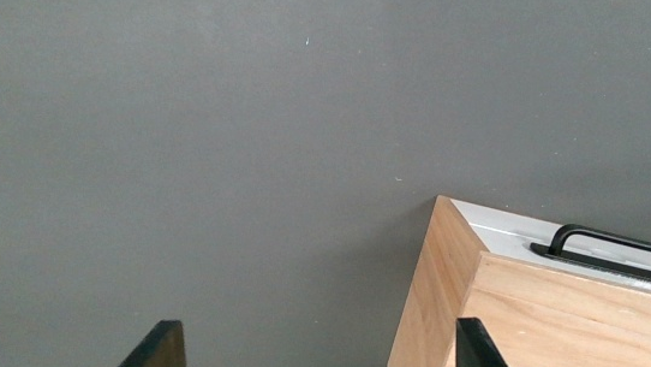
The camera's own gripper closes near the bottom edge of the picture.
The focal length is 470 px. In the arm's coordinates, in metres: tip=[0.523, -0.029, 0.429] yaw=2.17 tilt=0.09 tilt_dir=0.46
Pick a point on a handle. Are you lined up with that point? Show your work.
Handle: pixel (567, 231)
Where the gripper would land: (346, 163)
Gap right in the image ≈ 0.216 m
Gap up in the image ≈ -0.047 m
Image right, in the arm's axes = (cos(yaw), sin(yaw)) = (cos(2.17), sin(2.17)) = (-0.564, 0.826)
Image up, in the arm's axes = (-sin(yaw), cos(yaw)) = (-0.826, -0.564)
Move = gap right × image right + gap up × image up = 0.216 × (-0.564, 0.826) + (-0.047) × (-0.826, -0.564) = (-0.083, 0.205) m
Target = tip + move = (0.523, -0.029) + (-0.083, 0.205) = (0.440, 0.176) m
Length of the move = √((-0.083)² + 0.205²) = 0.221 m
Lined up (within 0.02 m)? 0.221 ≥ 0.02, so no
